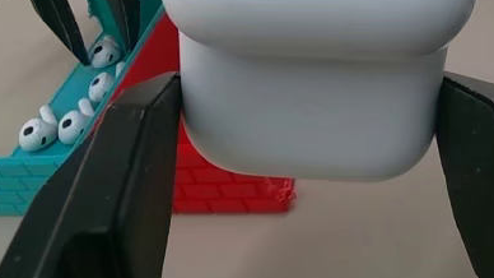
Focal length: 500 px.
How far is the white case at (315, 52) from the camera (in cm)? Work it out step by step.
Actual size ≈ 4.8 cm
Endpoints: (179, 49), (444, 55)
Size in the image = √((444 - 179)² + (55 - 49)²) = 265 px
Depth = focal length · actual size / size in the image = 500 · 4.8 / 265 = 9.1 cm
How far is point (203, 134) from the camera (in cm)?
9.9
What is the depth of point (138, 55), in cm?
22.9
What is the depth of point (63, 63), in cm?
30.5
